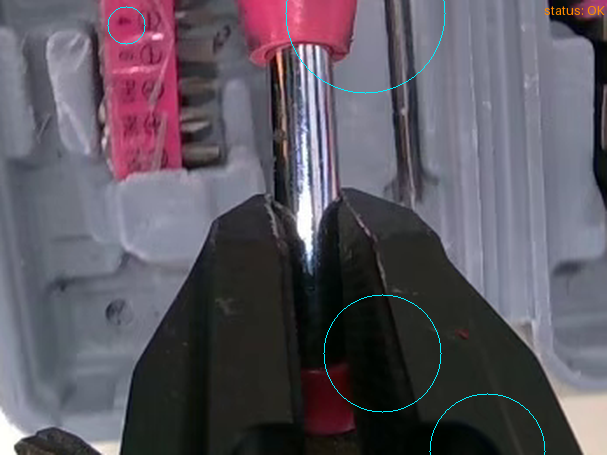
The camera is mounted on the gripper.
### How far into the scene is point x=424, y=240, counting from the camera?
77 mm

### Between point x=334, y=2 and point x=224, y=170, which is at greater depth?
point x=224, y=170

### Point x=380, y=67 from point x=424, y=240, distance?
87 mm

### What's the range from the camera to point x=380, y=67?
155 mm

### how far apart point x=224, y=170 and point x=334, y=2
67 mm

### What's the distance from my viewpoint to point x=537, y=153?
160 mm

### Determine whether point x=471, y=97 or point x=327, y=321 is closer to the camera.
point x=327, y=321

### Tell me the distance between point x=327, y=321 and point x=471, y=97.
82 mm

